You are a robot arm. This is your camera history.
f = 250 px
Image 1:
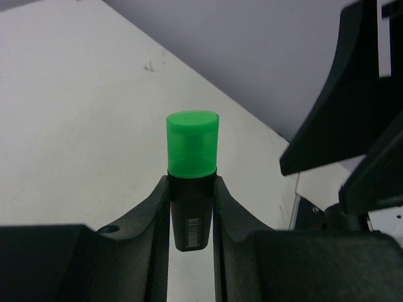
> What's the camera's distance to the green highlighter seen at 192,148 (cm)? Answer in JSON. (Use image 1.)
{"result_cm": 11.9}
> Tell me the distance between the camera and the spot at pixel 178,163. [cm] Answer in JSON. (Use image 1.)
{"result_cm": 12.5}
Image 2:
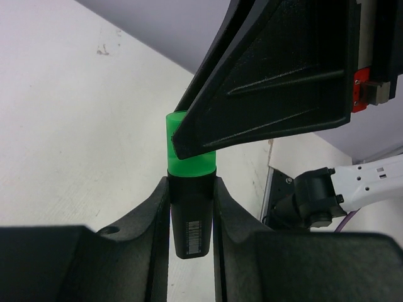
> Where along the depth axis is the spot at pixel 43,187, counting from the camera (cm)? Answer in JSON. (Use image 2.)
{"result_cm": 34.9}
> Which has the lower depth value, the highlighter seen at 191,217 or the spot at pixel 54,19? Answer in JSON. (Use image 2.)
{"result": "highlighter seen at 191,217"}
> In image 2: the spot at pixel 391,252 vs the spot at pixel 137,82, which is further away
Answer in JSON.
{"result": "spot at pixel 137,82"}
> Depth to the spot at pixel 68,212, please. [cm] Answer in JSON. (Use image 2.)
{"result_cm": 34.9}
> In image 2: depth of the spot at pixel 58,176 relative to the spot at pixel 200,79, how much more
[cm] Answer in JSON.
{"result_cm": 24.3}
